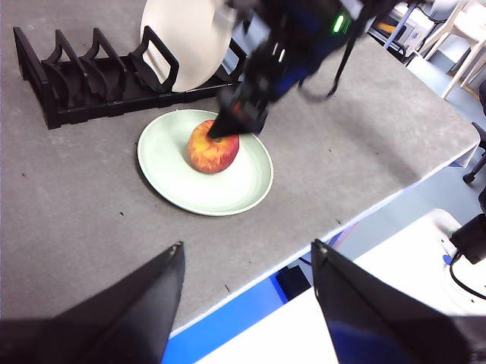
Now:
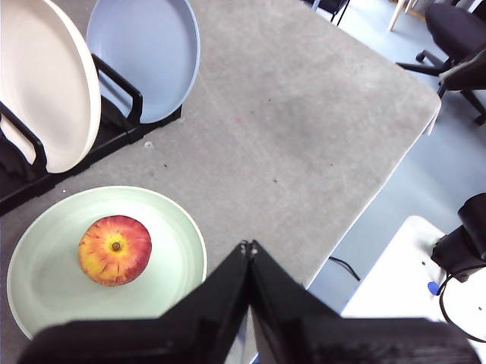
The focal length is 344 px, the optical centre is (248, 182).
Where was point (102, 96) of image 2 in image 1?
hidden
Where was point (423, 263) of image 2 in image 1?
[442, 241]
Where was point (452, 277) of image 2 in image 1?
[465, 257]
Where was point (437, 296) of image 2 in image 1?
[449, 265]
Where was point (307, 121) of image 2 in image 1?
[362, 119]
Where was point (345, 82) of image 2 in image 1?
[399, 101]
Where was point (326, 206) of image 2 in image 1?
[368, 179]
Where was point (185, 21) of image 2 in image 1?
hidden
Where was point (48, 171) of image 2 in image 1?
[172, 90]
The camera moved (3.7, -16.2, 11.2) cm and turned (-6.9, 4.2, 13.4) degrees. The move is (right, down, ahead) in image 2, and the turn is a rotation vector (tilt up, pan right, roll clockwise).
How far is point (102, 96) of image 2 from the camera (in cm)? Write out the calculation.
Match in image 1: hidden, so can't triangulate
Depth ≈ 50.5 cm
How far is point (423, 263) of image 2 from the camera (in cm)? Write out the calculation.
Match in image 1: (442, 241)
Lens distortion: small
With the camera's turn undone = (442, 241) rotated by (6.9, -4.2, -13.4) degrees = (412, 156)
Shift in y = 156 - 263 = -107 px
Pixels from centre = 156 - 182 = -26 px
Depth = (focal length × move down - pixels from centre × move ahead) / shift = (344 × (-16.2) - (-26) × 11.2) / (-107) = (-5572.8 - (-291.2)) / (-107) = -5281.6 / (-107) = 49.4 cm
